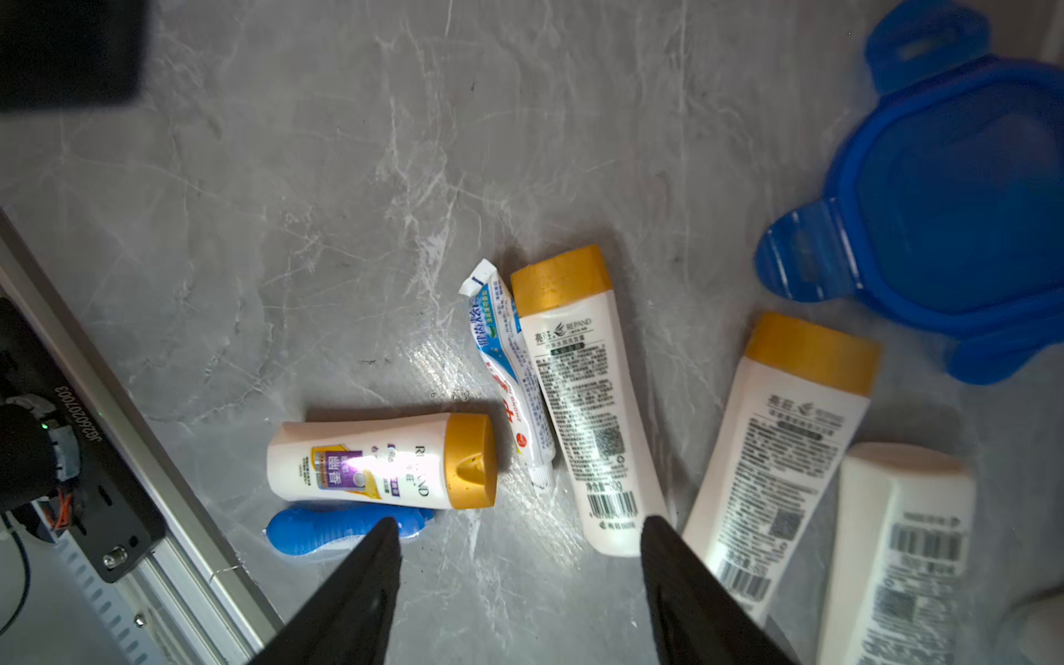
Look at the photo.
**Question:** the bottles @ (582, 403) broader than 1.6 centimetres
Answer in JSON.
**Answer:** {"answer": true}

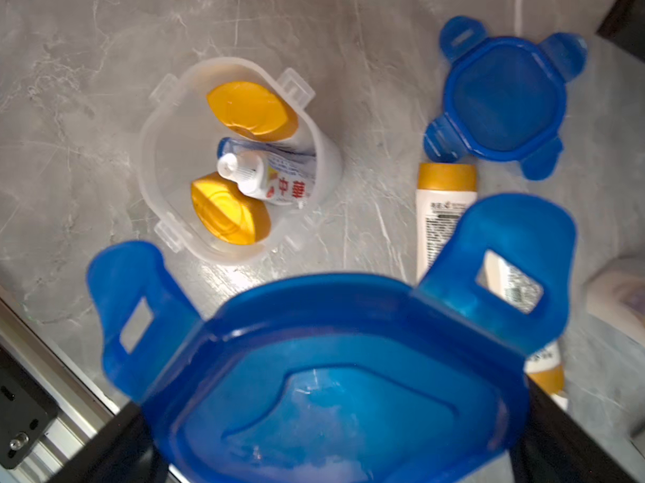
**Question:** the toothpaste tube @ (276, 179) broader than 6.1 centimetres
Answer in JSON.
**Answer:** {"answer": false}

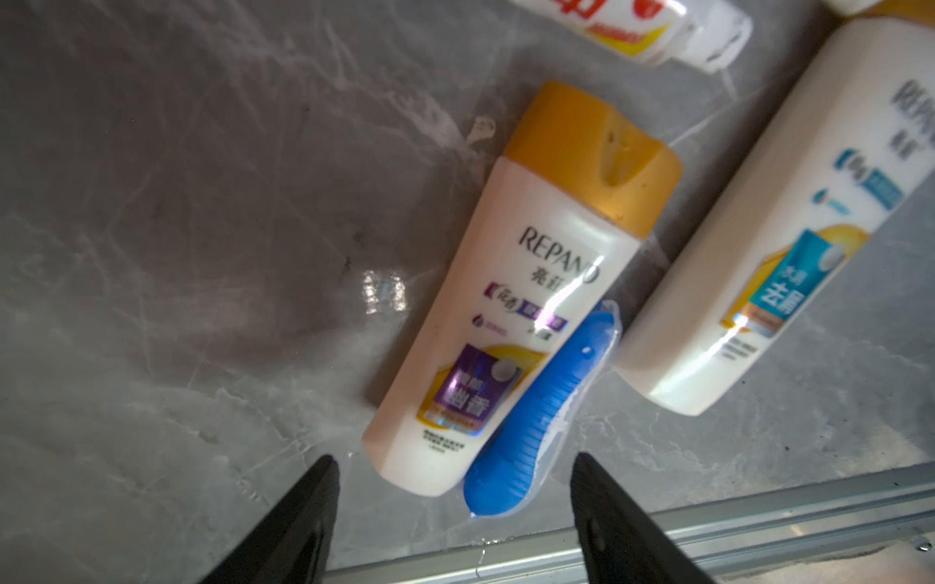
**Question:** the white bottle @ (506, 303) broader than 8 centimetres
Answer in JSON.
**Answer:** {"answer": false}

